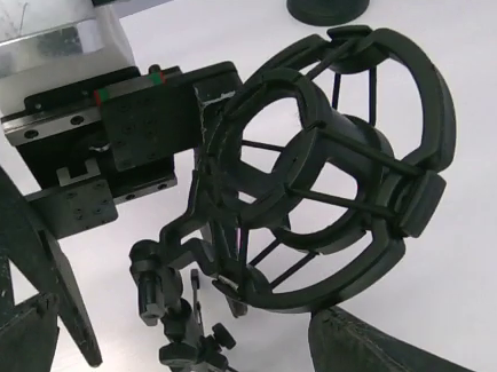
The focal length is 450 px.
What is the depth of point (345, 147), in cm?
13.4
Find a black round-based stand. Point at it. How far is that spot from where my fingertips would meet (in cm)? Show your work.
Where the fingertips would meet: at (181, 306), depth ≈ 14.9 cm
Black round-based stand: at (321, 1), depth ≈ 59.3 cm
Forward = object depth − fingertip depth = 59.3 − 14.9 = 44.4 cm
Right of the fingertips ≈ 17.8 cm
Down from the fingertips ≈ -35.2 cm
Total distance = √(forward² + right² + down²) = √(44.4² + 17.8² + (-35.2)²) = 59.4 cm
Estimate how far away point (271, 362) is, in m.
0.392
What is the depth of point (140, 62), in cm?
61.1
